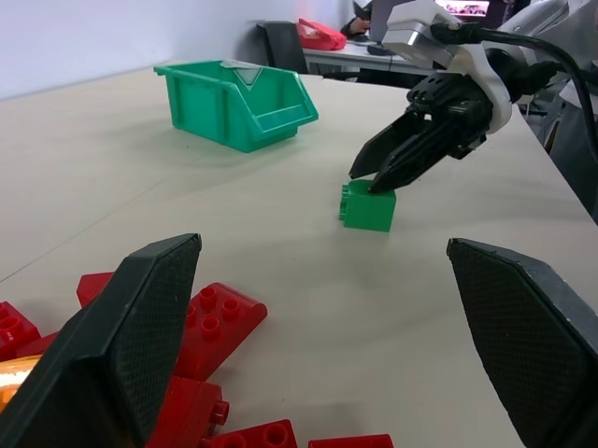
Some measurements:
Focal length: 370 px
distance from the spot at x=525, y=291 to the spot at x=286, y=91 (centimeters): 47.7
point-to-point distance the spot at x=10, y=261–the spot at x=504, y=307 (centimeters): 30.2
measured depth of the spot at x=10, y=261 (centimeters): 25.3
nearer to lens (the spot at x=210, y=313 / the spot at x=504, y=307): spot at x=504, y=307
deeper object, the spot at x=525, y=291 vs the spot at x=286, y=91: spot at x=286, y=91
